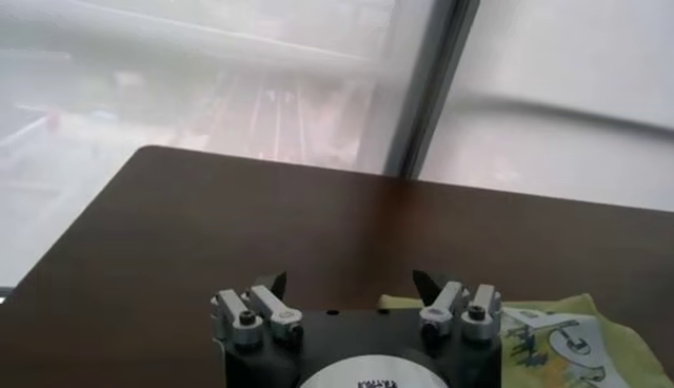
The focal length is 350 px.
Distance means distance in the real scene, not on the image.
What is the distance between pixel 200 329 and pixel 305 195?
0.273 metres

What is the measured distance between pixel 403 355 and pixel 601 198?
1.152 m

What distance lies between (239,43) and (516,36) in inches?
23.05

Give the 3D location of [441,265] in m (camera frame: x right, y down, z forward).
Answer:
(0.142, 0.096, 0.478)

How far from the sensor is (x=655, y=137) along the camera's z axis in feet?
3.032

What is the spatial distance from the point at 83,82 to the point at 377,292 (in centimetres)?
69.4

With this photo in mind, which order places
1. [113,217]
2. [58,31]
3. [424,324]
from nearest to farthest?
[424,324] → [113,217] → [58,31]

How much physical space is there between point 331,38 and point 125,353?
2.044 feet

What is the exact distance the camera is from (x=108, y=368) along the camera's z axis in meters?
0.279

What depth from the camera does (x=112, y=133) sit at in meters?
0.732

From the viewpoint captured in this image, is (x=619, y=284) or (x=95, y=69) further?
(x=95, y=69)

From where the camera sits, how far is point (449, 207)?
61.3cm

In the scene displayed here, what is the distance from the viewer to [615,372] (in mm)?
363

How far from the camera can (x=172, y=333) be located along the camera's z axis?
1.040 feet

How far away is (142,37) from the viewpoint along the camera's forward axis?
647 millimetres

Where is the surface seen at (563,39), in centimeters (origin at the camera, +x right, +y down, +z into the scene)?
(49.9, -34.4, 75.9)

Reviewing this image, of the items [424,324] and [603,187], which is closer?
[424,324]

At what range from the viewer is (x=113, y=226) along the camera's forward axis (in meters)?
0.416

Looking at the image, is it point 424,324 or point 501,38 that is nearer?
point 424,324

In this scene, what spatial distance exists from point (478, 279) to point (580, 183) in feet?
2.392

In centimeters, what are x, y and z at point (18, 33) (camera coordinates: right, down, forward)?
(-57.2, -28.9, 61.6)

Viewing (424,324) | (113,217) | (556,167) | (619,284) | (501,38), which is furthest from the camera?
(556,167)

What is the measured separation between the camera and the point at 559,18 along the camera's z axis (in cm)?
73.2
